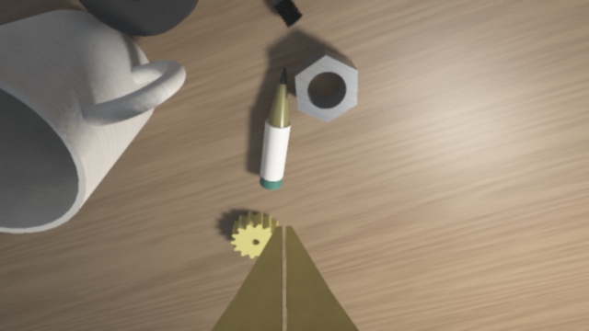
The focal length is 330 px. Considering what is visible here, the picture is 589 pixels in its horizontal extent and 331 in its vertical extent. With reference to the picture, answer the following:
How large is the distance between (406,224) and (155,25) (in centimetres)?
25.5

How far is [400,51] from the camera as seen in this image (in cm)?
21.3

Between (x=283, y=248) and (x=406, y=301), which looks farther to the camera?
(x=406, y=301)

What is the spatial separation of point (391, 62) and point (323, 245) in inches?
7.05

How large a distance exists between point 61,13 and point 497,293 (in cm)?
46.6

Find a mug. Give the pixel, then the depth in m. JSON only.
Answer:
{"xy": [63, 92], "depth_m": 0.136}

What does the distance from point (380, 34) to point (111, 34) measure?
0.16m

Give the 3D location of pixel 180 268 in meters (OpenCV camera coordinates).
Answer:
(-0.113, 0.102, 0.324)

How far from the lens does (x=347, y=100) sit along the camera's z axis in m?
0.21

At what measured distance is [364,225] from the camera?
301 mm

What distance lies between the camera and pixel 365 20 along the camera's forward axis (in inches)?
7.95

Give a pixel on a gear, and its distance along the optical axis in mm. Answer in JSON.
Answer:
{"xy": [252, 233], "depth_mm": 278}

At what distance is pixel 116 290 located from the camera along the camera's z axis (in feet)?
1.12

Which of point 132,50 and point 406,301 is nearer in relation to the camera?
point 132,50

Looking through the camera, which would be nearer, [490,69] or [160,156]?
[490,69]

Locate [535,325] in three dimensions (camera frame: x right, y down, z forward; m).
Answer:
(0.301, 0.200, 0.407)

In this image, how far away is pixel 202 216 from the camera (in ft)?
0.94

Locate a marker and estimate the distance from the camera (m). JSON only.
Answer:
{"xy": [275, 139], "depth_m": 0.226}

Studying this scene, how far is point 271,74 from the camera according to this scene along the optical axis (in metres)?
0.22

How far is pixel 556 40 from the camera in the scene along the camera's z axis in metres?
0.21

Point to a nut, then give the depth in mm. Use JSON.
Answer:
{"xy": [334, 100], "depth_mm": 219}
